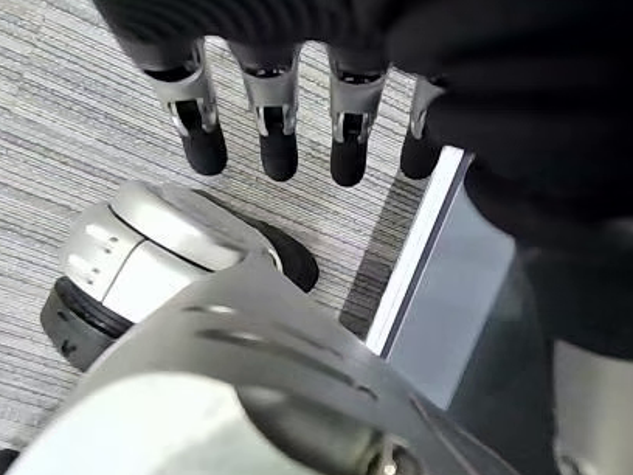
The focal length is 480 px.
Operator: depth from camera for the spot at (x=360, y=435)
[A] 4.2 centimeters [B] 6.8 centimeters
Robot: B
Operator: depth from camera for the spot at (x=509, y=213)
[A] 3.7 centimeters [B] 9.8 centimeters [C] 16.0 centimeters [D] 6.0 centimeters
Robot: D
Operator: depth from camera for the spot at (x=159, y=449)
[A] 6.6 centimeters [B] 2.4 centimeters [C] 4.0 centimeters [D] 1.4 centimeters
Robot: A
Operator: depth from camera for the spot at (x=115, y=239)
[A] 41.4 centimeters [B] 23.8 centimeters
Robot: B
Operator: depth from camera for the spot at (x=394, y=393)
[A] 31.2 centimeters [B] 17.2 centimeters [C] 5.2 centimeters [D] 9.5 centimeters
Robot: D
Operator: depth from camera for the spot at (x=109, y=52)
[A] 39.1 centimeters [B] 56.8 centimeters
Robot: B
